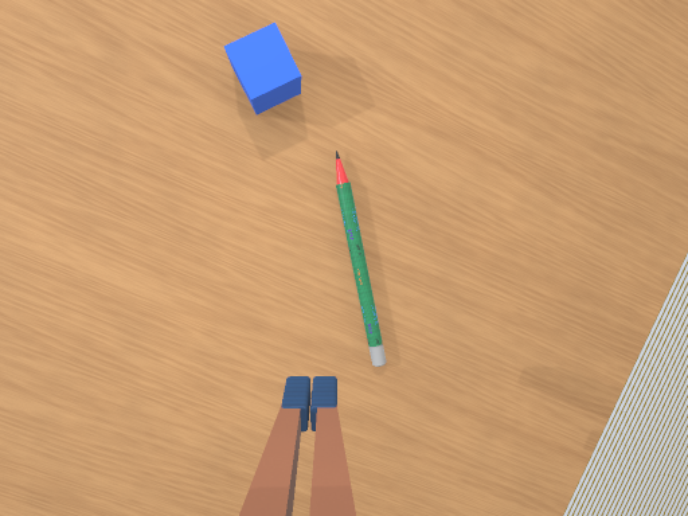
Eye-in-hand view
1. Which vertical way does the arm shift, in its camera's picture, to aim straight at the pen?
Up.
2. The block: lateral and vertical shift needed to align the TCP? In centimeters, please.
2.7 centimetres left; 13.0 centimetres up.
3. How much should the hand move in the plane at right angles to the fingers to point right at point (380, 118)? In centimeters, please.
3.9 centimetres right; 10.6 centimetres up.
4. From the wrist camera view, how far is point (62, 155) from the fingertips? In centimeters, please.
19.9 centimetres.
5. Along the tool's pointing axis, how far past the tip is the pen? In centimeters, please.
9.5 centimetres.
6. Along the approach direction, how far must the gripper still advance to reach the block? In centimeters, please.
9.5 centimetres.
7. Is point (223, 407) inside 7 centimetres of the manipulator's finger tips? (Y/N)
N.
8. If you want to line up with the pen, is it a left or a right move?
Right.
